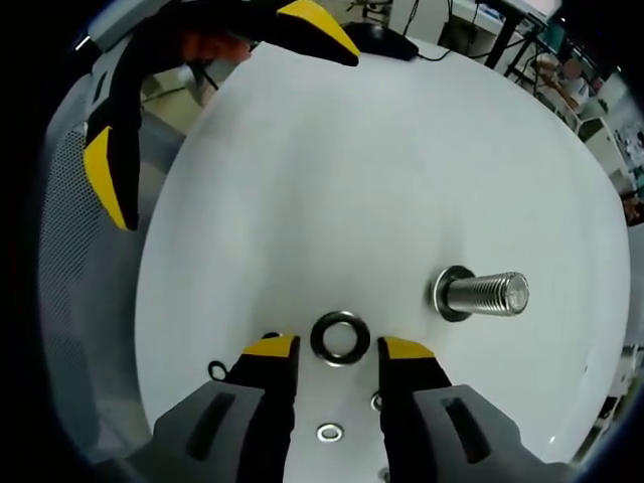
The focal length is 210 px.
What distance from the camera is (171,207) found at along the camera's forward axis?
0.144 m

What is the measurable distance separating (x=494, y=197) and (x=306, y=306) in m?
0.173

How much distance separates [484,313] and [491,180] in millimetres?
129

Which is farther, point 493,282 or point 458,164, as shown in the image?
point 458,164

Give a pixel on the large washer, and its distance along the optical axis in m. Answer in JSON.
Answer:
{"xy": [338, 337], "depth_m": 0.122}

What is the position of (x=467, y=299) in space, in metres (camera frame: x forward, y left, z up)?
(0.089, -0.070, -0.027)

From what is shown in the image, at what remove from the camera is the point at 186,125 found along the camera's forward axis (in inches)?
6.57

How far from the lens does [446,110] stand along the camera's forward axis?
0.158 meters

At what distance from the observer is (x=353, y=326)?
0.123 m

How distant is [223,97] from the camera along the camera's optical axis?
171 millimetres

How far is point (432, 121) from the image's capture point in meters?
0.155

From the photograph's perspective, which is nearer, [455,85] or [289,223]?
[289,223]

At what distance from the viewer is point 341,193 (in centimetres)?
14.1

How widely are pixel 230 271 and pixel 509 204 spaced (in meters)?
0.233

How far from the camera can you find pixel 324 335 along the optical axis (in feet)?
0.403

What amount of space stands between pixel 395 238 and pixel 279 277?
0.257 feet

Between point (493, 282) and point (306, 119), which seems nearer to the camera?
point (493, 282)

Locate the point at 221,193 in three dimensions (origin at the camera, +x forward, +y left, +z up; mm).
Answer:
(144, 82, 40)
